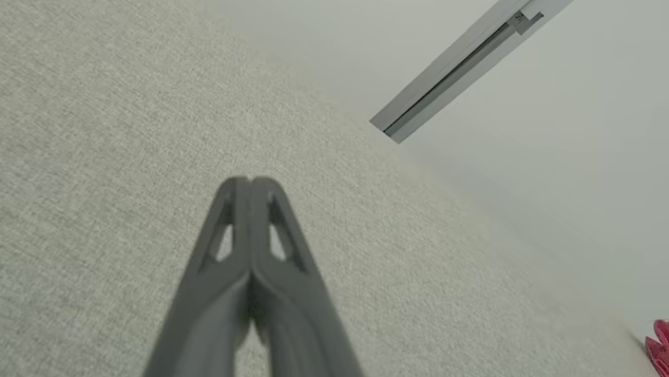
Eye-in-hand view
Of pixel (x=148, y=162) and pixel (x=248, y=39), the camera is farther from pixel (x=248, y=39).
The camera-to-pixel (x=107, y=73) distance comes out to 0.25m.
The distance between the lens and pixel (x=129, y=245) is 0.20m.
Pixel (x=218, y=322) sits 0.07m from the camera.
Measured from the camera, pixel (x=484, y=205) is 0.89m away.
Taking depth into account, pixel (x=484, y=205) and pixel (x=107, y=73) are 0.74m apart.
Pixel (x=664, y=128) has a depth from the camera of 0.79m.
